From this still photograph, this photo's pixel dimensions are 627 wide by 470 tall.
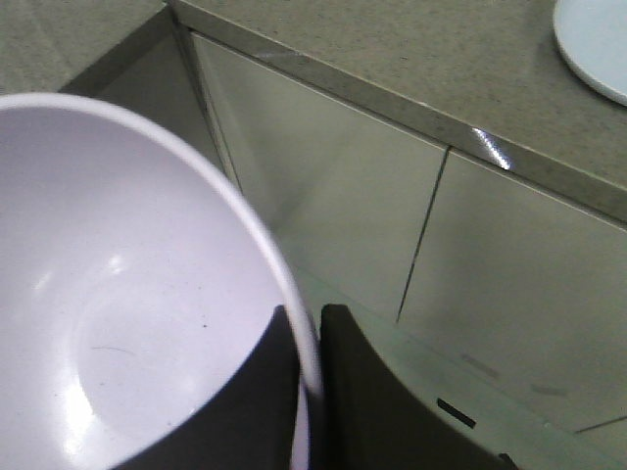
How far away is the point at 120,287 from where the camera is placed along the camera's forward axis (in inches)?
6.17

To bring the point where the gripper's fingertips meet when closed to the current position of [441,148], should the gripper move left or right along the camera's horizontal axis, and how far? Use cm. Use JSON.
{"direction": "right", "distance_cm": 13.8}

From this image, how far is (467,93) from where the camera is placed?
52.3 centimetres

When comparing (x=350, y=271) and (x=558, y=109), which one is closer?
(x=558, y=109)

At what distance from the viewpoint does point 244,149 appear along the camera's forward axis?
31.41 inches

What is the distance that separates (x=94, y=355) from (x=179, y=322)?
0.031 metres

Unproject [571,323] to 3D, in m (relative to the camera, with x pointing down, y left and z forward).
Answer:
(0.139, -0.347, 0.655)

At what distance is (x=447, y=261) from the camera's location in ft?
2.263

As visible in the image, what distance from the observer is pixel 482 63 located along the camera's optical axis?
0.536 metres

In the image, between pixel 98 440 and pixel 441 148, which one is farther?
pixel 441 148

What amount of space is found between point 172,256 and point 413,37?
513 mm

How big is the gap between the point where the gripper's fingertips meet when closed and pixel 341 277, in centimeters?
85.6

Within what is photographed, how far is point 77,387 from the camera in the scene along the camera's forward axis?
0.158 meters

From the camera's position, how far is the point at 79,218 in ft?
0.483

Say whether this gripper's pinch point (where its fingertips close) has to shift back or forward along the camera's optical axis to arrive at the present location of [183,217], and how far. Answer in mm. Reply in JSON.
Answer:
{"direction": "forward", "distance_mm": 20}

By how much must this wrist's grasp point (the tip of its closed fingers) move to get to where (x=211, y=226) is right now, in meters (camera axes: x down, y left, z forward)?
(-0.028, 0.029, 0.018)

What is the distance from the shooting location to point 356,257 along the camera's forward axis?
86.0 centimetres

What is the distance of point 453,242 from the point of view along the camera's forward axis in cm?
64.4

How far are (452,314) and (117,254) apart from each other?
0.734 metres

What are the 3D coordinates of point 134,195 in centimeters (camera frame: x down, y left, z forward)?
(-0.7, 5.1, 14.0)

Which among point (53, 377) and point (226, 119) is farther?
point (226, 119)

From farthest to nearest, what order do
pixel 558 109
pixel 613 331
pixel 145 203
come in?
1. pixel 613 331
2. pixel 558 109
3. pixel 145 203

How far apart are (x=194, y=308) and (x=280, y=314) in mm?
54

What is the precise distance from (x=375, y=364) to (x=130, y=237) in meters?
0.094

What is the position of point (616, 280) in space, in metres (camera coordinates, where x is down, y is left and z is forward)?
(0.067, -0.336, 0.539)

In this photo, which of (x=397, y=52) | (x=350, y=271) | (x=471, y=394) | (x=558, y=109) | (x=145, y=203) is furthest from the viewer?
(x=471, y=394)

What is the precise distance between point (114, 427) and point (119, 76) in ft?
1.917
